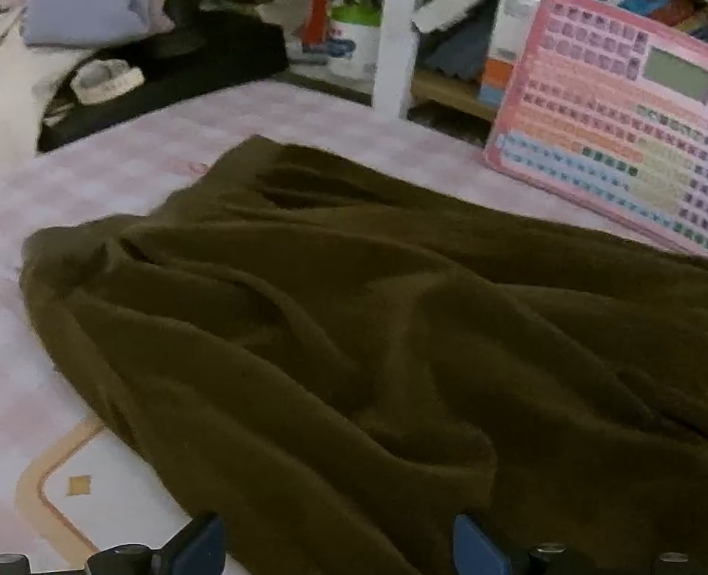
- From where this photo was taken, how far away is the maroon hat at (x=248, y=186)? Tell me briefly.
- There isn't a maroon hat in this view.
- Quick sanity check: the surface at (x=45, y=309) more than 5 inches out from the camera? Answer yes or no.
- Yes
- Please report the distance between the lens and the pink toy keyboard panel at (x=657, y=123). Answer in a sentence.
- The pink toy keyboard panel at (x=657, y=123) sits about 18.7 inches away.
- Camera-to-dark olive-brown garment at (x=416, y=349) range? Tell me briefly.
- Close to 10.9 inches.
